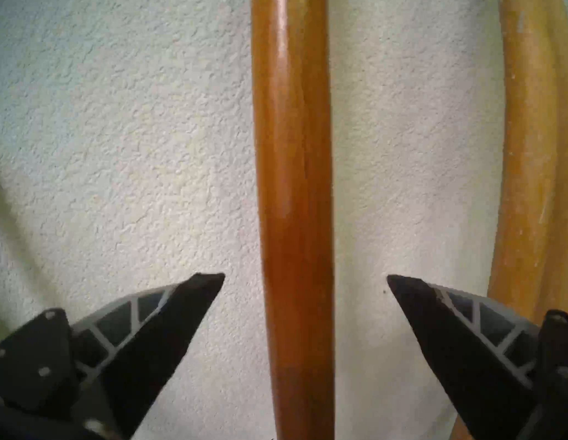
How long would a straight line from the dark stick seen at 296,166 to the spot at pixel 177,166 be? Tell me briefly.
That's roughly 9.0 centimetres.
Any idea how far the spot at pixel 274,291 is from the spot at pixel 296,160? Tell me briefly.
About 4.9 centimetres apart.
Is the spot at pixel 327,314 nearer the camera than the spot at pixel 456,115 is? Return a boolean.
True
